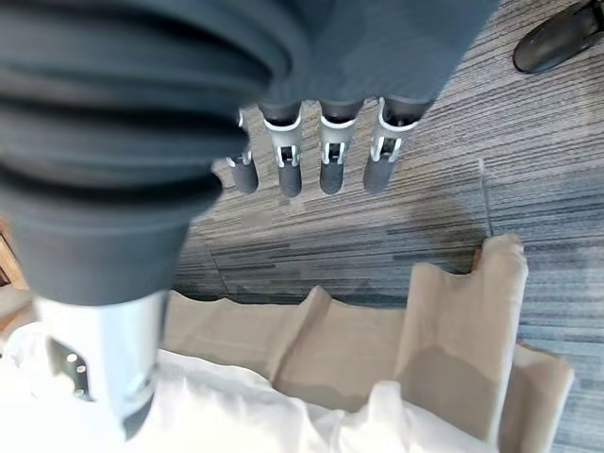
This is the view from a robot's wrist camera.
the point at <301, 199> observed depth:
85.4 cm.
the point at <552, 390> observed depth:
36.5 cm.
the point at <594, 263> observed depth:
56.9 cm.
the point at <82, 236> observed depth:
6.1 cm.
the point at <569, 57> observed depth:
46.9 cm.
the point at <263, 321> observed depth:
60.6 cm.
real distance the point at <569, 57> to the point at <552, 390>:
50.7 cm.
